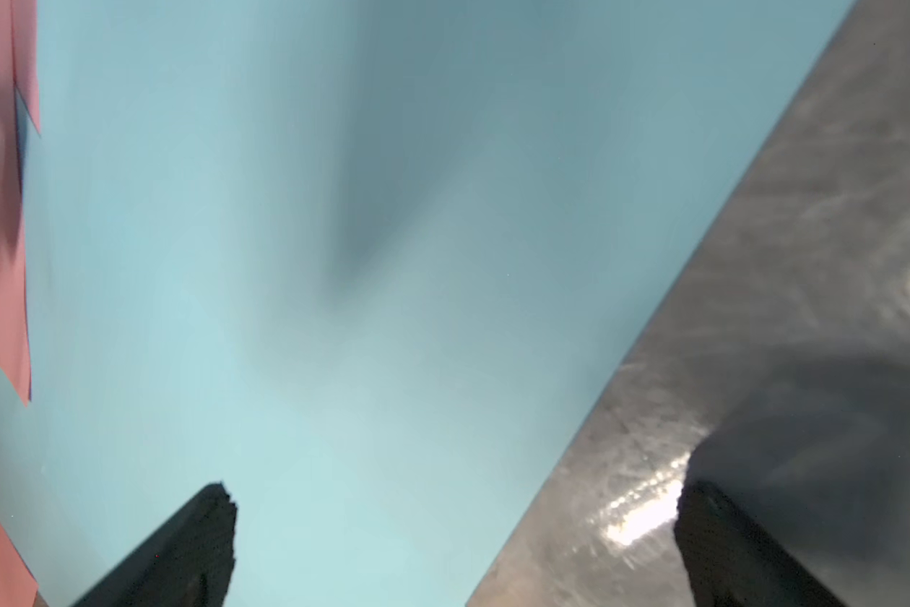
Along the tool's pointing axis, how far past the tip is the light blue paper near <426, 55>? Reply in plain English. The light blue paper near <426, 55> is 45 mm ahead.
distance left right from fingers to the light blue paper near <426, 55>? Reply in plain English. For the light blue paper near <426, 55>: 8 mm left.
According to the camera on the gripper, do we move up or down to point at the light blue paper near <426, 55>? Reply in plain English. Should be up.
